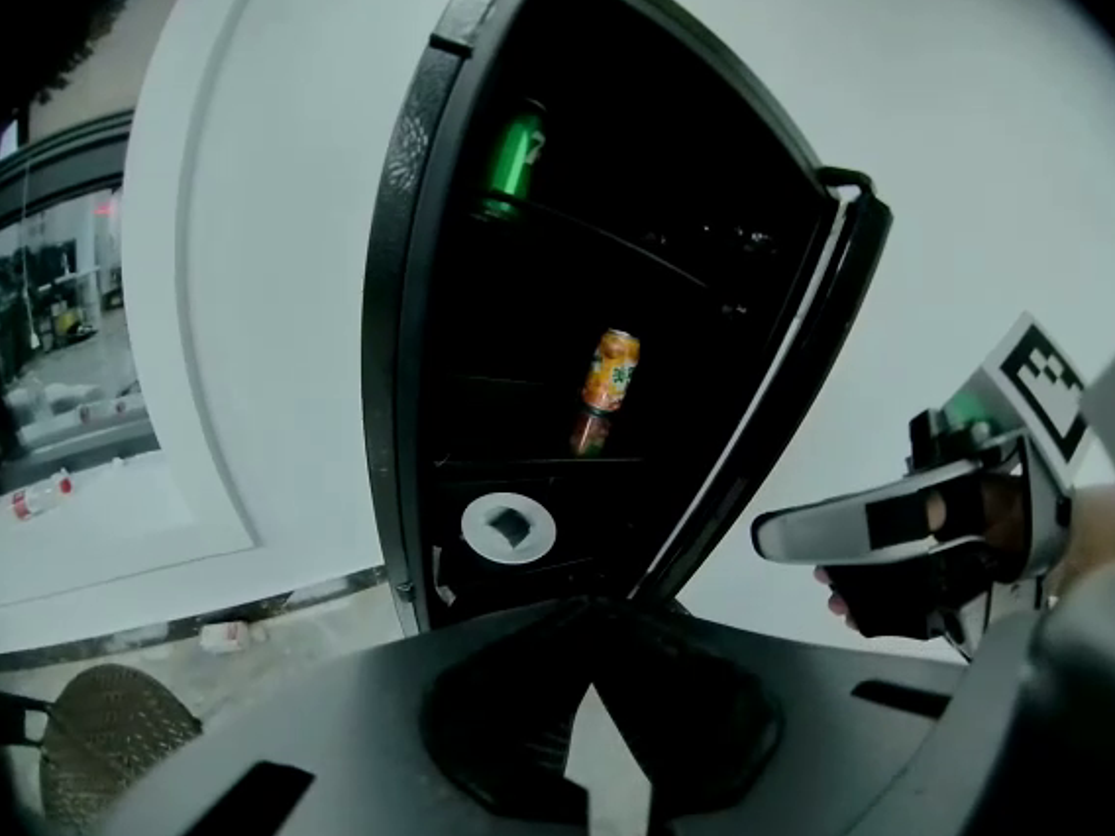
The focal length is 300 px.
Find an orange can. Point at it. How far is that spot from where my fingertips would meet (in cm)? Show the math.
Where the fingertips would meet: at (602, 595), depth ≈ 11.0 cm
Orange can: at (613, 362), depth ≈ 38.2 cm
Forward = object depth - fingertip depth = 38.2 - 11.0 = 27.2 cm
Right of the fingertips ≈ 3.4 cm
Down from the fingertips ≈ -18.3 cm
Total distance = √(forward² + right² + down²) = √(27.2² + 3.4² + (-18.3)²) = 33.0 cm
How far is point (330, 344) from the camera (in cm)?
32.0
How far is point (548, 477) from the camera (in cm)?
58.8
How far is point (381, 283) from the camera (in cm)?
11.5
